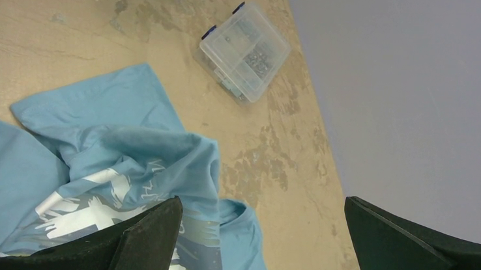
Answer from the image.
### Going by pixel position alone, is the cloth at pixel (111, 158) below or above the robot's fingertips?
above

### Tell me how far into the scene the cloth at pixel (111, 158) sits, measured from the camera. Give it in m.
about 0.309 metres

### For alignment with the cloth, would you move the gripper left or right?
left

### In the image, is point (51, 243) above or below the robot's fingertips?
below

